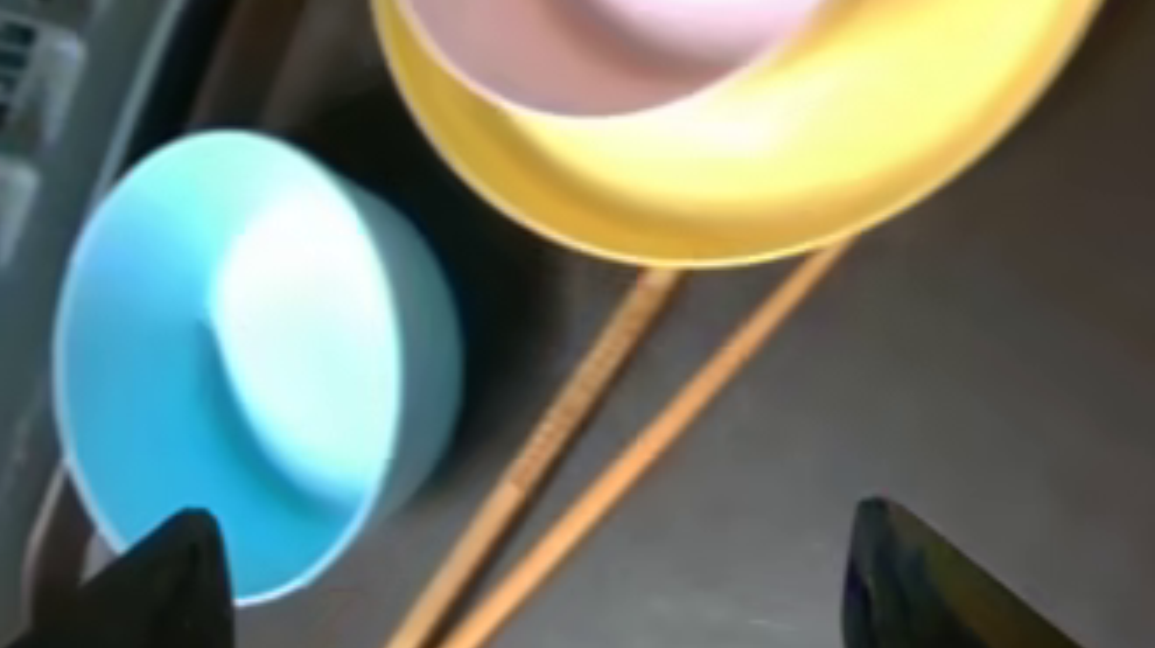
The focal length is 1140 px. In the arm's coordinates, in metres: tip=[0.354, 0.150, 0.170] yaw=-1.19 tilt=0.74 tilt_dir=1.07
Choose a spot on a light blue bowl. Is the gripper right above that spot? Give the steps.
Light blue bowl: pixel (257, 309)
Where the gripper would land: (923, 433)
Gap right in the picture ~ -0.188 m
Gap up in the picture ~ 0.027 m
Picture right, in the arm's axes = (cos(yaw), sin(yaw)) = (cos(-1.19), sin(-1.19)) = (0.372, -0.928)
Picture up, in the arm's axes = (-sin(yaw), cos(yaw)) = (0.928, 0.372)
Move = gap right * picture right + gap up * picture up = -0.188 * (0.372, -0.928) + 0.027 * (0.928, 0.372) = (-0.045, 0.185) m
Goal = tip + move = (0.354, 0.150) + (-0.045, 0.185) = (0.309, 0.335) m
Length of the move = sqrt((-0.045)**2 + 0.185**2) = 0.190 m
Lined up (within 0.02 m)? 0.190 >= 0.02, so no
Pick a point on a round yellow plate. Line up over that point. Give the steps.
Round yellow plate: pixel (715, 180)
Where the gripper would land: (923, 433)
Gap right in the picture ~ -0.043 m
Gap up in the picture ~ 0.057 m
Picture right, in the arm's axes = (cos(yaw), sin(yaw)) = (cos(-1.19), sin(-1.19)) = (0.372, -0.928)
Picture up, in the arm's axes = (-sin(yaw), cos(yaw)) = (0.928, 0.372)
Move = gap right * picture right + gap up * picture up = -0.043 * (0.372, -0.928) + 0.057 * (0.928, 0.372) = (0.037, 0.061) m
Goal = tip + move = (0.354, 0.150) + (0.037, 0.061) = (0.391, 0.211) m
Length of the move = sqrt(0.037**2 + 0.061**2) = 0.071 m
Lined up before moving (within 0.02 m)? 0.071 >= 0.02, so no
